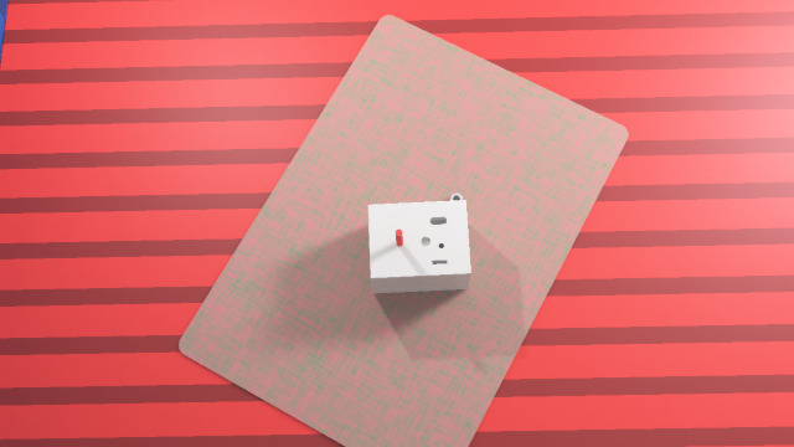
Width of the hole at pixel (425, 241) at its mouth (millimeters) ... 10 millimetres
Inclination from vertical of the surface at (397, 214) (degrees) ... 90°
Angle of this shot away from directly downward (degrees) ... 18°
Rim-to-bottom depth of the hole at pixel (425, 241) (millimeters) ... 4 millimetres
